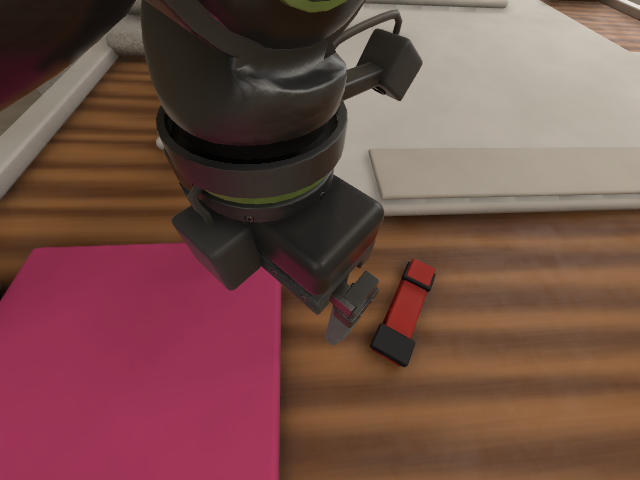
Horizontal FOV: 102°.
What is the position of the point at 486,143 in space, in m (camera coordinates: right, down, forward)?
(0.272, -0.157, 0.424)

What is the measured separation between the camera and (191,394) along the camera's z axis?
0.221m

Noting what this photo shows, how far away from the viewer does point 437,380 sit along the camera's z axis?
0.251 m

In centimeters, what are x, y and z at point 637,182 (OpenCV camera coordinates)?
(45.6, -8.3, 37.3)

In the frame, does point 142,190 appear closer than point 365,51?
No

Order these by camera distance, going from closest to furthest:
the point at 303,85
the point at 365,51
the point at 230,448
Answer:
the point at 303,85, the point at 365,51, the point at 230,448

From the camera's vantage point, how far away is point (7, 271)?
294 mm

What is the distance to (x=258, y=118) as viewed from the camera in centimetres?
6.5

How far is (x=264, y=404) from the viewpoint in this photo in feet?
0.719

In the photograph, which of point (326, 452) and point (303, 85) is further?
point (326, 452)

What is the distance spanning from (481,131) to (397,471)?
48.8cm

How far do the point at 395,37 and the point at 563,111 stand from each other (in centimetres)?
58.2

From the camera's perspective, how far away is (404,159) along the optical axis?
378mm

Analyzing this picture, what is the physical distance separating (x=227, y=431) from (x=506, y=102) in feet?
2.205

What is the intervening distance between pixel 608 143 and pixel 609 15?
103.4cm

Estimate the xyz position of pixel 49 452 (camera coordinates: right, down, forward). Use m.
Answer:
(-0.204, 0.160, 0.196)

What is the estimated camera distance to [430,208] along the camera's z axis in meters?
0.348

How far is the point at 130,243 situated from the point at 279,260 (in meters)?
0.301

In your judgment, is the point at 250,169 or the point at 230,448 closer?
the point at 250,169

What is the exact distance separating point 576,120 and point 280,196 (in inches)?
25.60

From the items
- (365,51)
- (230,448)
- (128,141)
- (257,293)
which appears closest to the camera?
(365,51)

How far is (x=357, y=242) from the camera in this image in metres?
0.106

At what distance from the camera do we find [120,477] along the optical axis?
190 millimetres
